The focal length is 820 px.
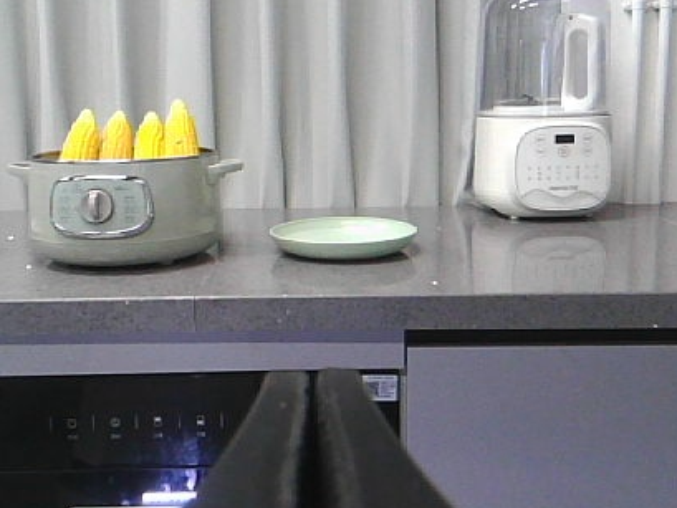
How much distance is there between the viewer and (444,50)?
1465mm

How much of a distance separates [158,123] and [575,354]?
0.63m

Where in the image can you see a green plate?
[343,235]

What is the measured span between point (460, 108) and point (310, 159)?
28.5cm

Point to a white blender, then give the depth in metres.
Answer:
[542, 103], 1.336 metres

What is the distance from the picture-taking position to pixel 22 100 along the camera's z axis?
1465 mm

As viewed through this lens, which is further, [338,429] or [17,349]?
[17,349]

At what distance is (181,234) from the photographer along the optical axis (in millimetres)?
995

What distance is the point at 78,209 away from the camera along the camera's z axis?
949 mm

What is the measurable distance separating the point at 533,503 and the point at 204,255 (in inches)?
19.62

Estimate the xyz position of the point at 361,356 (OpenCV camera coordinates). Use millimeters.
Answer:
(26, 112, 905)

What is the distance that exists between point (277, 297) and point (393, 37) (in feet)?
2.40

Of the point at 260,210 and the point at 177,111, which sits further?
the point at 260,210

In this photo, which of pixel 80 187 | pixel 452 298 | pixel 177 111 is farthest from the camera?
pixel 177 111

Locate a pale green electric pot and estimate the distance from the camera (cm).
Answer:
[120, 209], 95.1 cm

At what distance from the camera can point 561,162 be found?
127.8cm

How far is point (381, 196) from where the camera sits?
151.0 cm

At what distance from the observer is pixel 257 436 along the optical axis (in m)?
0.10

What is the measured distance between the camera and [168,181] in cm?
97.6

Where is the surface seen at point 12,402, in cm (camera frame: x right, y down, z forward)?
(-35.7, 16.3, 90.7)
